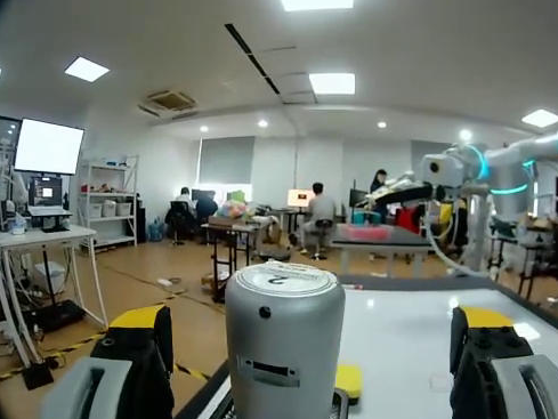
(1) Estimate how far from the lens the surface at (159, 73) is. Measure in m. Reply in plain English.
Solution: The surface at (159, 73) lies at roughly 2.61 metres from the camera.
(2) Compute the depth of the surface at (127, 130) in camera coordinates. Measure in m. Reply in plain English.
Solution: The surface at (127, 130) sits 4.00 metres from the camera.
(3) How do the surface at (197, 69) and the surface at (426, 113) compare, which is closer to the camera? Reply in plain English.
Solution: Weighing the surface at (197, 69) against the surface at (426, 113) for camera distance, the nearer is the surface at (197, 69).
